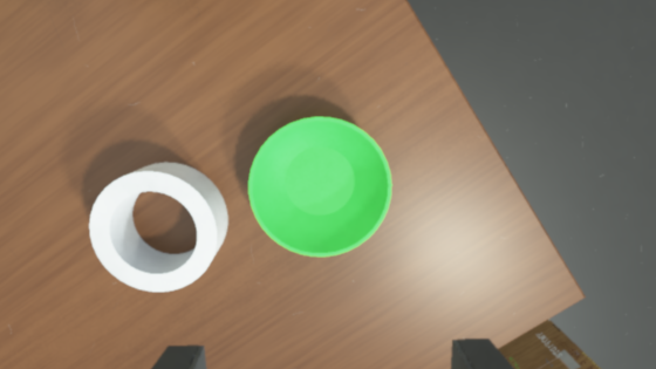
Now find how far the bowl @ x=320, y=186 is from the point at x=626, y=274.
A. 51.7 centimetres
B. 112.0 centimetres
B
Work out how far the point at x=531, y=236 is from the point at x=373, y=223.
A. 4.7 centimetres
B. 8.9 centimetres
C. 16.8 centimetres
C
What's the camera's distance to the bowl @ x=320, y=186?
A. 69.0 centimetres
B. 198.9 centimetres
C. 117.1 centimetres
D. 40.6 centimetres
D
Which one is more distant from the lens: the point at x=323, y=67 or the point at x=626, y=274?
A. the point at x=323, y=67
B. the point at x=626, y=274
B
